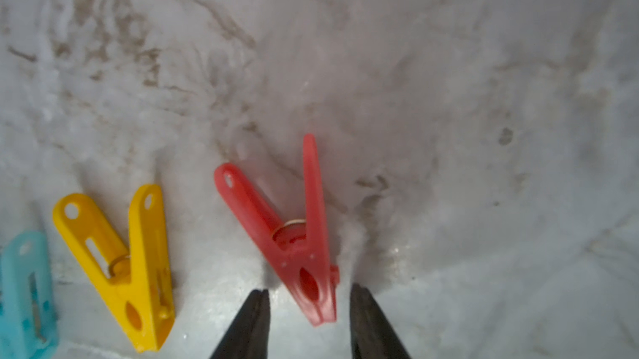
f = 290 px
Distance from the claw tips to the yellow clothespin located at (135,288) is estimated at 5.7 centimeters.
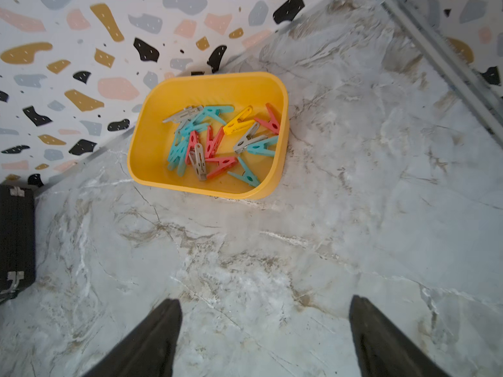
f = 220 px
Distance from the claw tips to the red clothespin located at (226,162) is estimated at 26.1 centimeters.
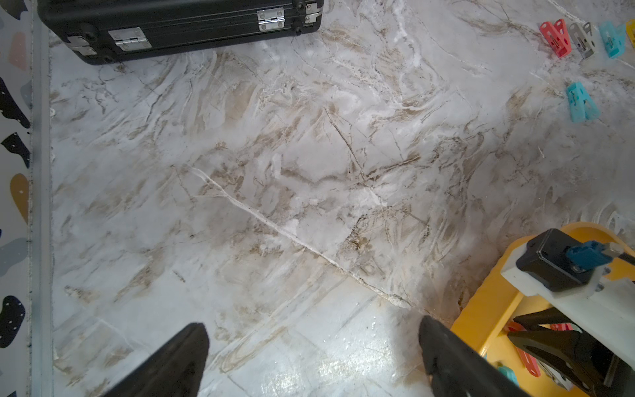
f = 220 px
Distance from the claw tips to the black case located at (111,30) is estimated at 33.7 centimeters.
